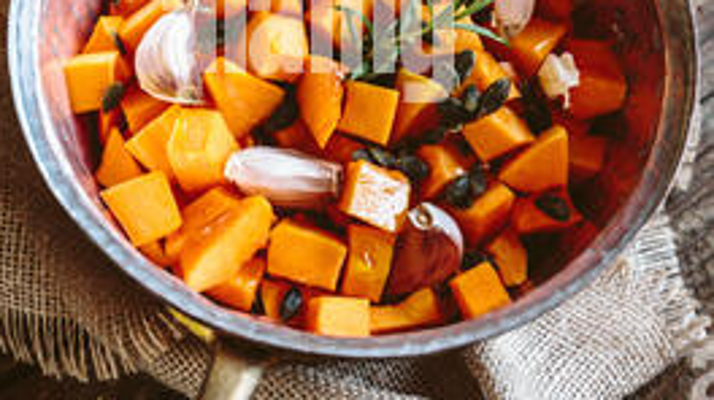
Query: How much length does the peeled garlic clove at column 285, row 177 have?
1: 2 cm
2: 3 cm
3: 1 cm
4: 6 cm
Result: 2
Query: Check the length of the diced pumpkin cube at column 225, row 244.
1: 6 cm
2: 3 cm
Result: 2
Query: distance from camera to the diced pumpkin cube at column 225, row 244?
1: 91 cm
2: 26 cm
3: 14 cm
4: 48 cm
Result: 4
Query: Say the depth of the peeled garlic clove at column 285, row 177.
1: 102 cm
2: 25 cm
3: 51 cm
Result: 3
